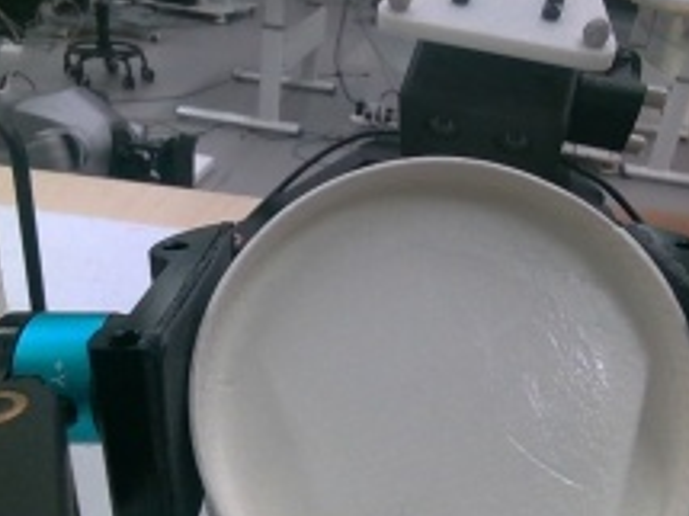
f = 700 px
How far does the camera sit from the paper cup at (453, 283)? No need to be exact.
The distance between the lens and the paper cup at (453, 283) is 86 mm.
Tell me the distance from the camera to pixel (78, 49). No need to be exact.
Relative to the camera, pixel (78, 49) sits at a depth of 3217 mm.
Which one's further back, pixel (17, 107) or pixel (674, 254)?
Between pixel (17, 107) and pixel (674, 254), the more distant from the lens is pixel (17, 107).
I'm trying to tell which is farther from the camera, pixel (267, 341) or pixel (104, 11).
Of the two, pixel (267, 341) and pixel (104, 11), the farther is pixel (104, 11).
